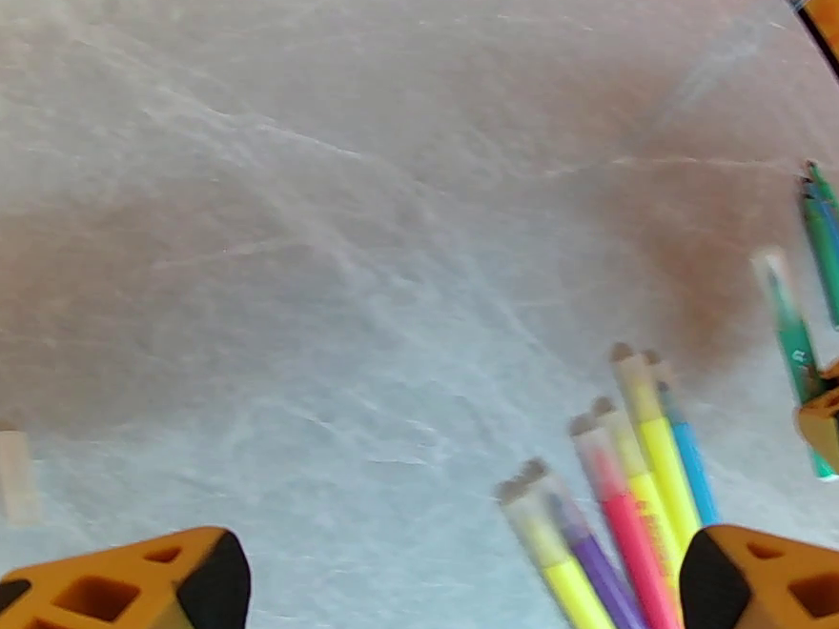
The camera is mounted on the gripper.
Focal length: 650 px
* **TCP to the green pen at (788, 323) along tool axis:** 0.15 m
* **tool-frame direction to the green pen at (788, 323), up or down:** Down
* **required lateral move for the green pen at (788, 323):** Right
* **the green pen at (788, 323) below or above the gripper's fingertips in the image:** Above
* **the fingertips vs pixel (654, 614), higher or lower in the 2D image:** Higher
